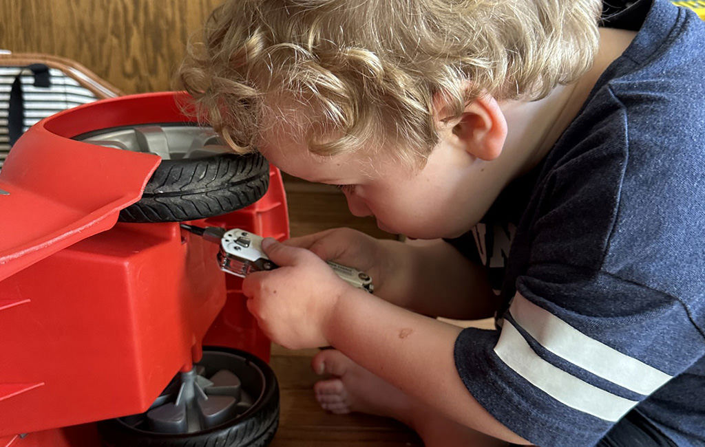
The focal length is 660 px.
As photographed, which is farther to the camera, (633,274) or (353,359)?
(353,359)

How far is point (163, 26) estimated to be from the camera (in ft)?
3.89

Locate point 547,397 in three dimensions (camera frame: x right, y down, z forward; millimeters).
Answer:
(171, 153, 575)

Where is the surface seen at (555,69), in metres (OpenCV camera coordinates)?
(0.19, -0.14, 0.60)

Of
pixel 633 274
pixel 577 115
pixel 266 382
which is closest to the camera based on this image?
pixel 633 274

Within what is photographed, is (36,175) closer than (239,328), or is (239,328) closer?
(36,175)

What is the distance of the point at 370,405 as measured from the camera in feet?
2.84

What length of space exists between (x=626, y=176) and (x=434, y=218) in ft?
0.72

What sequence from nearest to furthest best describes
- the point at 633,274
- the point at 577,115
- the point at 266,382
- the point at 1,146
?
the point at 633,274
the point at 577,115
the point at 266,382
the point at 1,146

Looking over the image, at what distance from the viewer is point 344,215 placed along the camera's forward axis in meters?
1.57

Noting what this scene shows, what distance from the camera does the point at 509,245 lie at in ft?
2.76

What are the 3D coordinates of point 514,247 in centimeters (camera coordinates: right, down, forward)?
(18, 3, 72)

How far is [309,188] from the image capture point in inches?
66.8

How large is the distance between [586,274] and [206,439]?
0.40 meters

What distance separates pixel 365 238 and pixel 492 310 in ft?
0.81

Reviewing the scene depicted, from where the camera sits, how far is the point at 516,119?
0.65 metres

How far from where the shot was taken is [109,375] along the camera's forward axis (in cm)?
60

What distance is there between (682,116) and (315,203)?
1.14m

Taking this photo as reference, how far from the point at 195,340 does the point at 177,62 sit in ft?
2.10

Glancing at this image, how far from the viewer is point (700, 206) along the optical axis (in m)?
0.53

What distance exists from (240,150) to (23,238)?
21 cm

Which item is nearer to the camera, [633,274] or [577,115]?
[633,274]

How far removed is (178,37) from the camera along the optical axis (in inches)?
46.8
